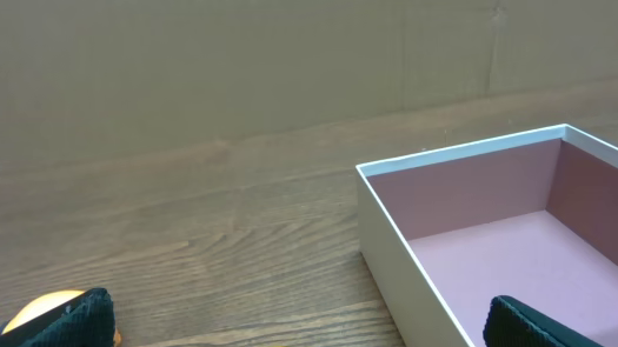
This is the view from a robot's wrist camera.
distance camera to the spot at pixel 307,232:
38.7 cm
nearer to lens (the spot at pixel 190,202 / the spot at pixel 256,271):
The spot at pixel 256,271
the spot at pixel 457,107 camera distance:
61.5 cm
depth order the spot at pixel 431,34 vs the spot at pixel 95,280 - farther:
The spot at pixel 431,34
